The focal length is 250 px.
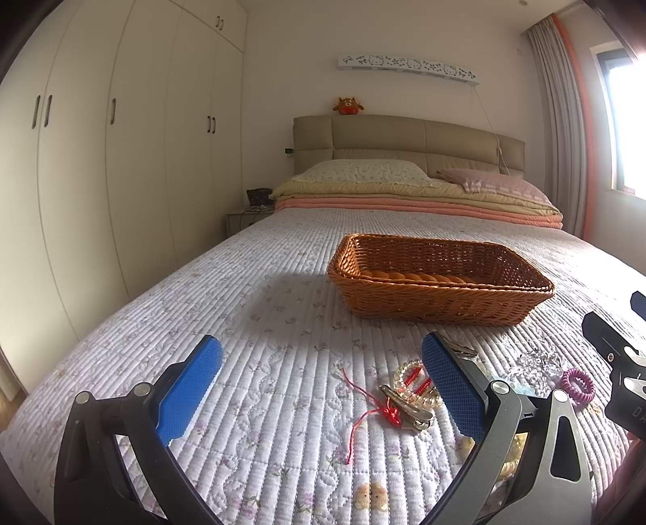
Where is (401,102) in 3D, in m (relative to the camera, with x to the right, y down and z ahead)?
(0.613, -1.283, 1.557)

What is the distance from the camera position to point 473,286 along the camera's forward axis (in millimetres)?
221

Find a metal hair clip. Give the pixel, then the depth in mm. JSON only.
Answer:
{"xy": [406, 406], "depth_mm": 162}

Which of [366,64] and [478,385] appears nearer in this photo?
[478,385]

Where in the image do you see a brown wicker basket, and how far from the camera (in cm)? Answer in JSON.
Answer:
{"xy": [439, 298], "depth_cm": 23.7}

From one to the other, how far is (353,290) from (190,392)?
0.652 feet

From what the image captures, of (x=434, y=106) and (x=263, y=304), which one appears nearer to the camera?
(x=263, y=304)

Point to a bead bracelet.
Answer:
[408, 373]

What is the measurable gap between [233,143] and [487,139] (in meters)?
2.016

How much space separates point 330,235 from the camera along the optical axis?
669 millimetres

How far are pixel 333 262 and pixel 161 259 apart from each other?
120.4cm

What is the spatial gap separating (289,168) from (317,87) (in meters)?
0.728

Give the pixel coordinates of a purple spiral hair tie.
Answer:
[578,385]

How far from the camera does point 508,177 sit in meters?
1.137

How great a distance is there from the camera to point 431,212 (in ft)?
3.679

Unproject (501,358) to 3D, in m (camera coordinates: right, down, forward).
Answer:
(0.188, 0.095, 0.199)

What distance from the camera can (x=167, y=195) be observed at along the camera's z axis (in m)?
1.118

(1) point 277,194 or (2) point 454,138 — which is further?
(2) point 454,138

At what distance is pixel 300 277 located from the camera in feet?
1.329

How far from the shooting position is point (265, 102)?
1696 mm

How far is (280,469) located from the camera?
12.0 cm
